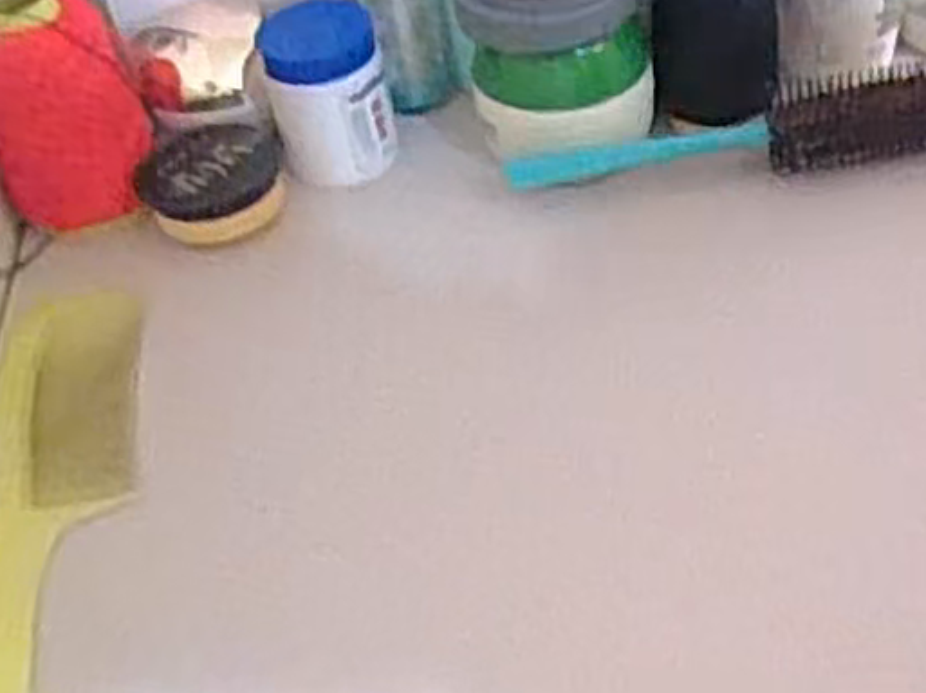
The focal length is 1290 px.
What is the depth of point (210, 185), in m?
0.531
